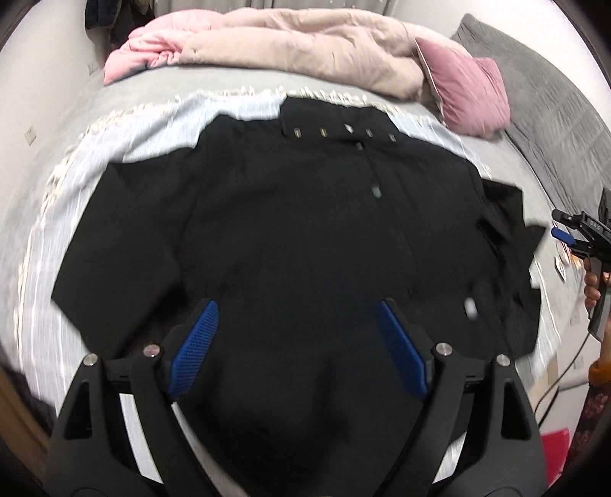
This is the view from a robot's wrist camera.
the surface at (x=302, y=343) distance from viewpoint (centimetres) ... 19.9
the surface at (x=315, y=68)/the surface at (x=153, y=253) closer to camera ... surface at (x=153, y=253)
the surface at (x=296, y=406) depth estimate (centimetres) ... 17.0
the surface at (x=182, y=270) depth estimate (centimetres) ... 20.6
depth at the surface at (x=228, y=80) (centimetres) ... 43.4
